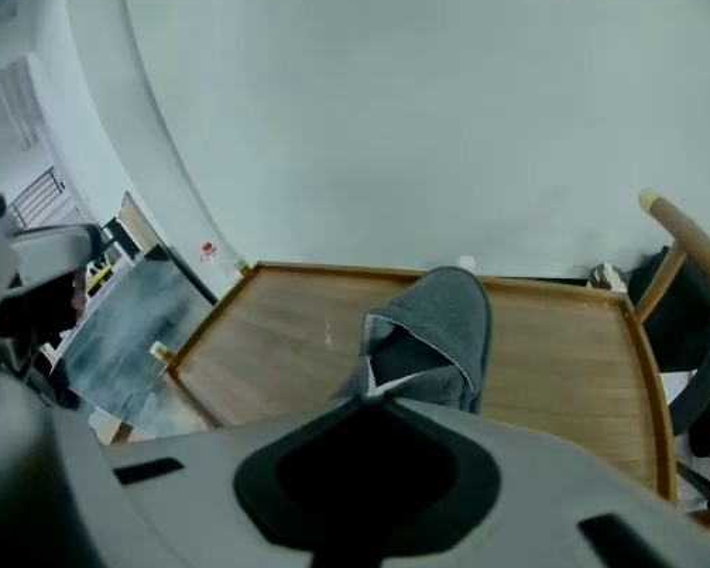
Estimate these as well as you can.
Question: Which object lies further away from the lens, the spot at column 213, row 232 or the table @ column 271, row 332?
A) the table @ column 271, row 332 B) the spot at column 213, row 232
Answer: B

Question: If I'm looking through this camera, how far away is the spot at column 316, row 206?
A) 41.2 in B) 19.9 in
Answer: B

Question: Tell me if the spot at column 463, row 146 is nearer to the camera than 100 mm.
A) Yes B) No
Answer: B

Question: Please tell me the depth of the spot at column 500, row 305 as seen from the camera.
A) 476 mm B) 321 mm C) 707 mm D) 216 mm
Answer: D

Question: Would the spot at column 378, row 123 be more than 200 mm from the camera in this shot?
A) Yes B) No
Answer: A

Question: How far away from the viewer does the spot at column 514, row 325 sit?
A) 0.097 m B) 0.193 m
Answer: B

